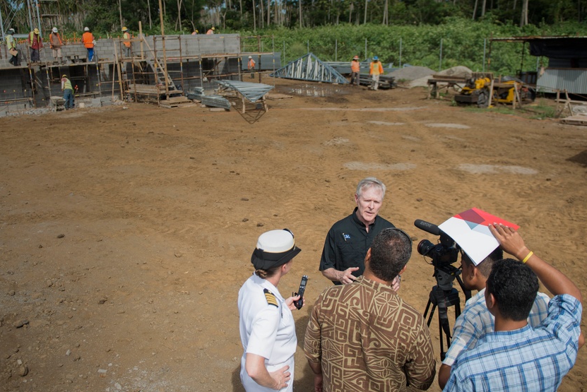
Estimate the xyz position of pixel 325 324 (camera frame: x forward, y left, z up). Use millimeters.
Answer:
(2598, -175, -698)

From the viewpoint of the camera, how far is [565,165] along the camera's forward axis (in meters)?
12.0

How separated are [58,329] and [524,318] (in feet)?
15.2

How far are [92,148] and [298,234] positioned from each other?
27.6ft

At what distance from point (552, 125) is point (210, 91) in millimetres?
17750

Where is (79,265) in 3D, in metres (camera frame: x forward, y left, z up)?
(6.44, 2.96, -0.97)

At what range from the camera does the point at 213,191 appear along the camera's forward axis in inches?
389

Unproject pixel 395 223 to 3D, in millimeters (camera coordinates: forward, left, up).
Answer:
(8294, -1751, -474)

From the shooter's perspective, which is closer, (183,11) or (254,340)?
(254,340)

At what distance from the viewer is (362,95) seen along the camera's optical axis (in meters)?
25.0

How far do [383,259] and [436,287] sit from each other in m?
0.78

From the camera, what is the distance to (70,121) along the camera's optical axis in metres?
18.5

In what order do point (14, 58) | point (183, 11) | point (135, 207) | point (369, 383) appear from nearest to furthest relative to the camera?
point (369, 383) < point (135, 207) < point (14, 58) < point (183, 11)

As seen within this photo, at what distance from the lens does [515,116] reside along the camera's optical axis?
60.8 feet

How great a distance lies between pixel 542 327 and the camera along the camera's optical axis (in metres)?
2.32

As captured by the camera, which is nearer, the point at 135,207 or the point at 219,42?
the point at 135,207

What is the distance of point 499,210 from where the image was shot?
9093 mm

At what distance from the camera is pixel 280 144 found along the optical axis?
46.3 feet

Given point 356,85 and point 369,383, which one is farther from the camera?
point 356,85

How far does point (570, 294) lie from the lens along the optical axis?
2438mm

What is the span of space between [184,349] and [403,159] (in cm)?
897

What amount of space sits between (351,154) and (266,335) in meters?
10.6

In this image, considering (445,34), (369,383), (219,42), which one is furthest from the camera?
(445,34)
